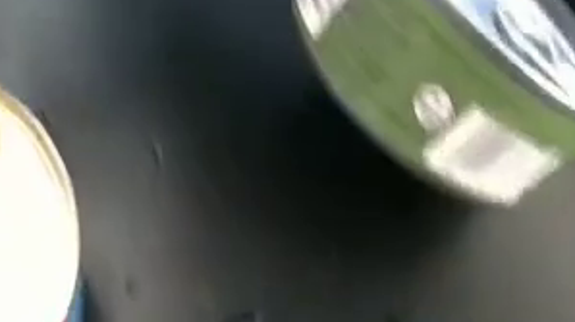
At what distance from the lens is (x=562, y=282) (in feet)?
0.599

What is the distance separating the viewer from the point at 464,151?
0.135 metres

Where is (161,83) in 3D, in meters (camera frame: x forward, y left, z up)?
(0.191, 0.038, 0.023)

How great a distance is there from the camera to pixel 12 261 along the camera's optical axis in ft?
0.363

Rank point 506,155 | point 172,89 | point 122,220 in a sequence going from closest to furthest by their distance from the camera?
point 506,155 → point 122,220 → point 172,89

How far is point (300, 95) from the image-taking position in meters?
0.198

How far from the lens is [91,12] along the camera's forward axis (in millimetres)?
200

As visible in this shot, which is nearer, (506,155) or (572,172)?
(506,155)

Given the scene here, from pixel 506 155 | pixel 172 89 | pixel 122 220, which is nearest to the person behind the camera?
pixel 506 155

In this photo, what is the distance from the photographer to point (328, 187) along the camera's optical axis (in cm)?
18.3

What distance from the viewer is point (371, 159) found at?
19.2 cm

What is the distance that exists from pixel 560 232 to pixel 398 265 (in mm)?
55

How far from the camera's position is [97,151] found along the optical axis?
0.175 metres

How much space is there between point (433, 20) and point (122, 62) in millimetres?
103

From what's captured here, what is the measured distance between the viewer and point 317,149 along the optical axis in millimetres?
189

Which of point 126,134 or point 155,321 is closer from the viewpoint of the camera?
point 155,321

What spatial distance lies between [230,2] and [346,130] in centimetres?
5.9

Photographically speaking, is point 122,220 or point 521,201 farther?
point 521,201

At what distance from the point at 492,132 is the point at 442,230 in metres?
0.059

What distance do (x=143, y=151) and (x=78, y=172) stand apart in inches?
0.75

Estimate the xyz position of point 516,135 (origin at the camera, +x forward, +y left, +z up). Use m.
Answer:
(0.132, -0.047, 0.005)

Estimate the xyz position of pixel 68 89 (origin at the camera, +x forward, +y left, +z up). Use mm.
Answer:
(184, 64, 21)

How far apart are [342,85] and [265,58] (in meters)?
0.068
